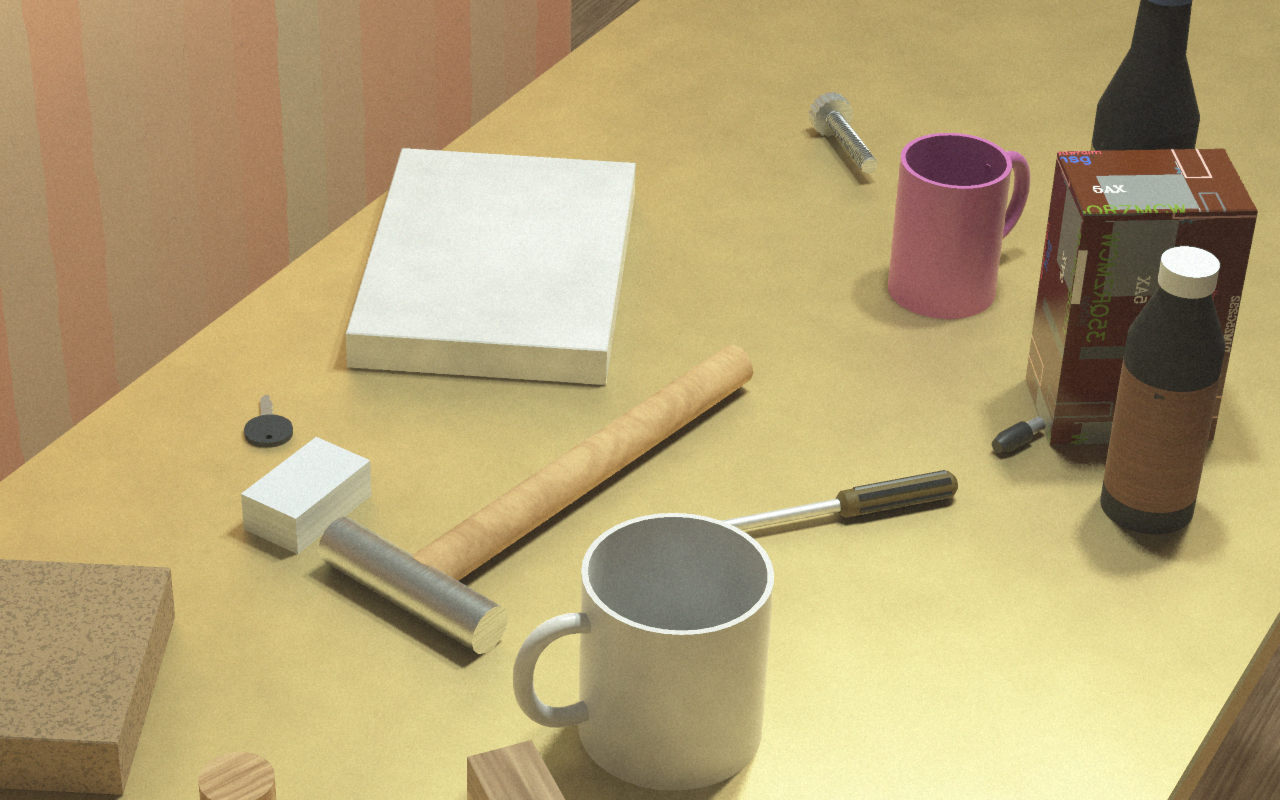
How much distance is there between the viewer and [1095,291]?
1429mm

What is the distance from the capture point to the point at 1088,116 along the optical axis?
71.18 inches

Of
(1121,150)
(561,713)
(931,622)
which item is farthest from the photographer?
(1121,150)

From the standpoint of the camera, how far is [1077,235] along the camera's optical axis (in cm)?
141.5

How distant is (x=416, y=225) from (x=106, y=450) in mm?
263

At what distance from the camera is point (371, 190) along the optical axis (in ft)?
7.006

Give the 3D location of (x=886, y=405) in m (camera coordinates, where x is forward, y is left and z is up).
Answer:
(1.516, -0.143, -0.003)

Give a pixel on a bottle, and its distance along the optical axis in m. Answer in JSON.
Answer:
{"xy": [1166, 399], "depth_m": 1.373}

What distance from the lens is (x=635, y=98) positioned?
1810 millimetres

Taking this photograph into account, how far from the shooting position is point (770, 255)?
164.7 cm

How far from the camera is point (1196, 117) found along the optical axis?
1.516 m

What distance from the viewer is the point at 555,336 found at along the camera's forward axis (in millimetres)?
1520

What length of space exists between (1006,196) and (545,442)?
0.323 metres

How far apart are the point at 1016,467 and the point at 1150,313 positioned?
14.5 cm

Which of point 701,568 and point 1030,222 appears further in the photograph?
point 1030,222

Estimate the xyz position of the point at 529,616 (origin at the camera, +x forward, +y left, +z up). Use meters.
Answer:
(1.352, 0.057, -0.112)

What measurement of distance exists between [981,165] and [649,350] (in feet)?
0.776

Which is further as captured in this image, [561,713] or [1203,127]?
[1203,127]

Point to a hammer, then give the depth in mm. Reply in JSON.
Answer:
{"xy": [520, 510], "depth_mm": 1388}
